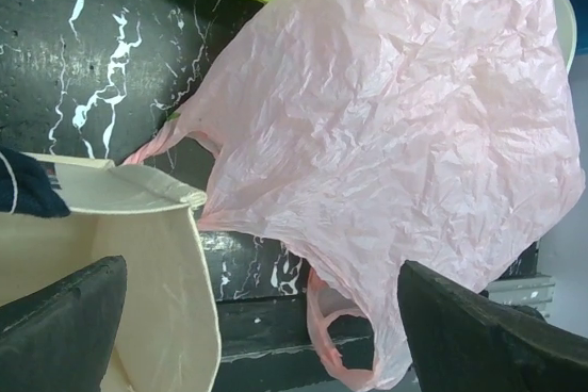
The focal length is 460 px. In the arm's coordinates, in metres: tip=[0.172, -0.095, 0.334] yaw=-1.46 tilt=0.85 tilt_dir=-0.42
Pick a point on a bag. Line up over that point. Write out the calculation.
Bag: pixel (376, 112)
Where the gripper would land: (179, 225)
Error right in the image ≈ 0.169 m
Error up in the image ≈ 0.057 m
Image right, in the arm's axes = (cos(yaw), sin(yaw)) = (cos(-1.46), sin(-1.46)) = (0.111, -0.994)
Image up, in the arm's axes = (-sin(yaw), cos(yaw)) = (0.994, 0.111)
Move = error right × image right + error up × image up = 0.169 × (0.111, -0.994) + 0.057 × (0.994, 0.111) = (0.075, -0.162) m
Target = tip + move = (0.172, -0.095) + (0.075, -0.162) = (0.247, -0.257) m
Length of the move = √(0.075² + (-0.162)²) = 0.179 m
Lined up already (within 0.02 m)? 0.179 ≥ 0.02, so no
